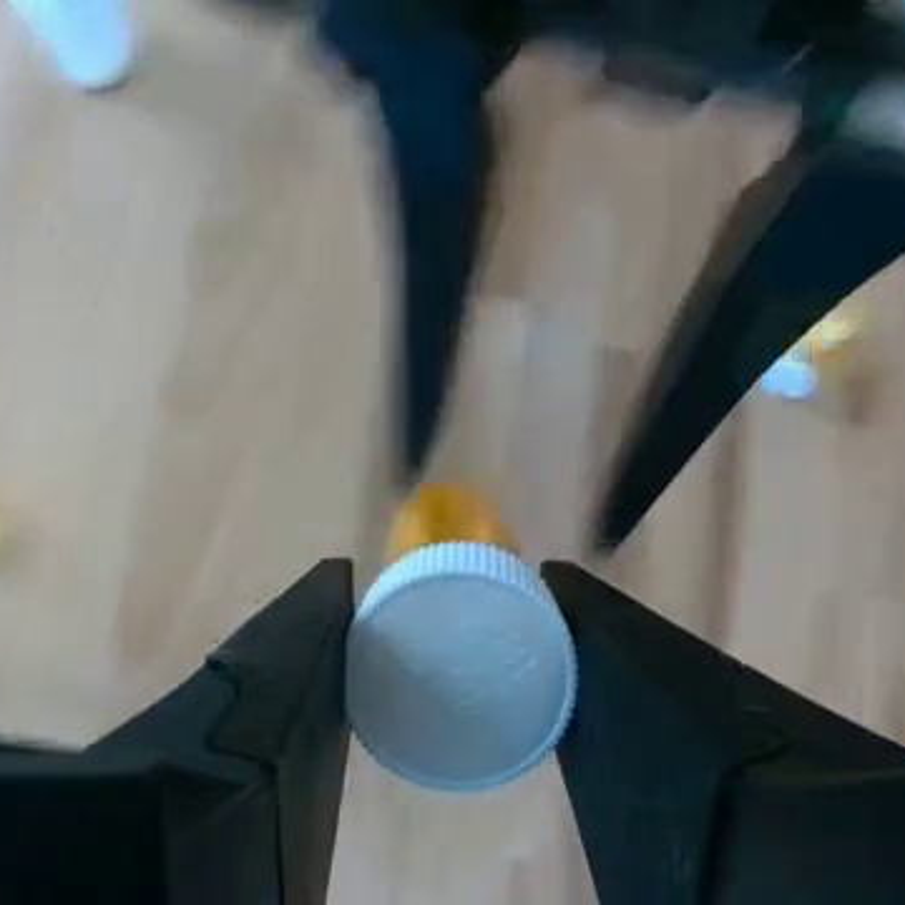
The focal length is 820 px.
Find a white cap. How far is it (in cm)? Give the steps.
Location: (461, 649)
Edges: (460, 544), (460, 790)
Apparent size = 790 − 544 = 246 px
Real size ≈ 2.7 cm
Distance = focal length × real size ÷ apparent size = 820 × 2.7 ÷ 246 = 9.0 cm
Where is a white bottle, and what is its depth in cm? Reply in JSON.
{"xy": [81, 49], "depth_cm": 29.4}
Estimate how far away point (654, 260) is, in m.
0.465
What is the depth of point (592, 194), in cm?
47.1
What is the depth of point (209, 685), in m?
0.069
